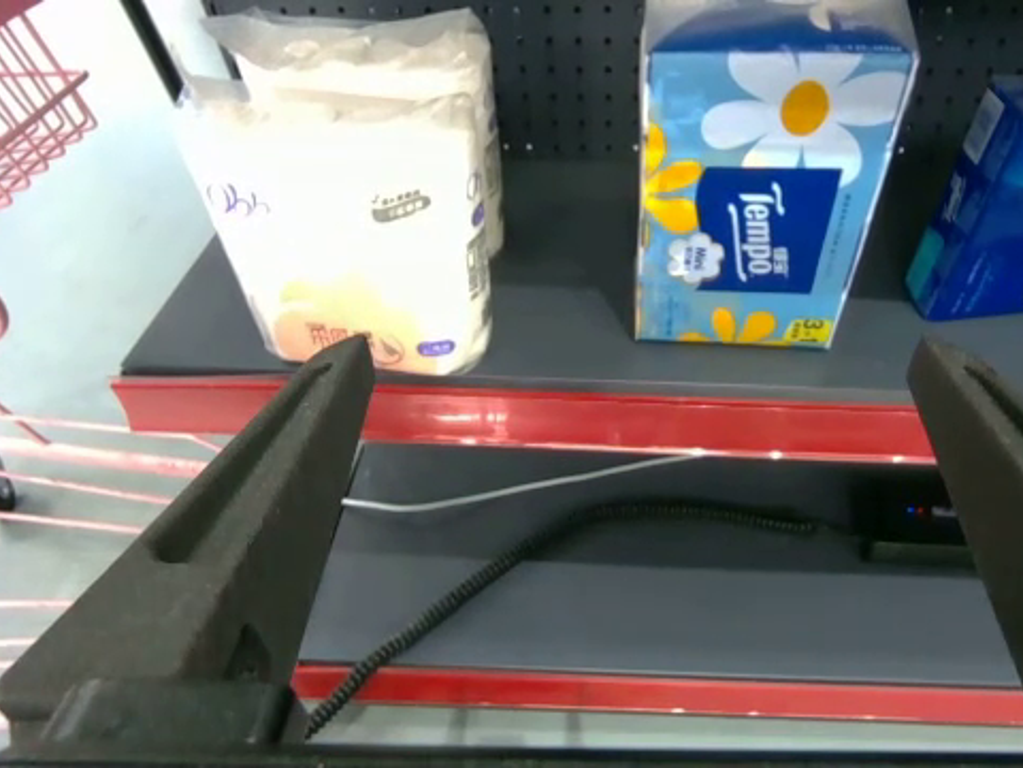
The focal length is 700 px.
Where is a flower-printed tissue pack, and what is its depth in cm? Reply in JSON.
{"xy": [778, 75], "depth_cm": 34.9}
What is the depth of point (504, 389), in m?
0.462
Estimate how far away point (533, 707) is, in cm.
74.7
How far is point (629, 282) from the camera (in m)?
0.529
